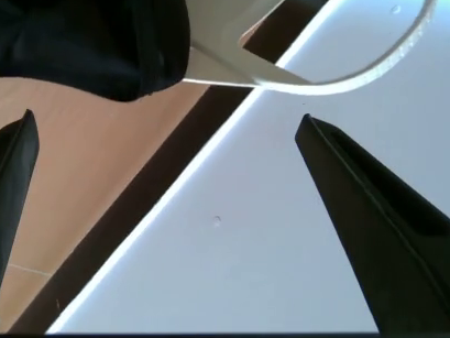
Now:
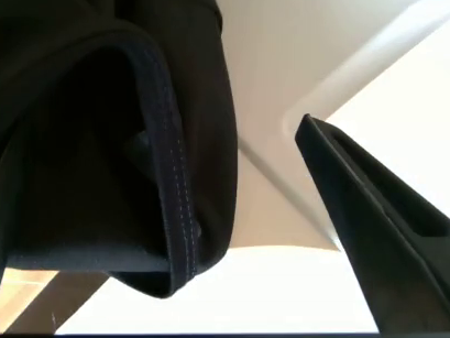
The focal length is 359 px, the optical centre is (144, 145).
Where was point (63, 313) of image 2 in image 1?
[68, 301]
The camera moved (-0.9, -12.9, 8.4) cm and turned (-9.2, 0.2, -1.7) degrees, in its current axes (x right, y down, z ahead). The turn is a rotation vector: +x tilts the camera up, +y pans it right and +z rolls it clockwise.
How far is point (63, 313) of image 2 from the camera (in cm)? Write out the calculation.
In image 1: (68, 301)
Lens distortion: small
Corrected for the turn = (68, 301) rotated by (9.2, -0.2, 1.7) degrees = (67, 234)
Parallax in y = 234 - 313 = -79 px
Pixels from centre = 234 - 145 = 89 px
Depth = (focal length · move down - pixels from centre · move ahead) / parallax = (359 · (-12.9) - 89 · 8.4) / (-79) = (-4631.1 - 747.6) / (-79) = -5378.7 / (-79) = 68.1 cm
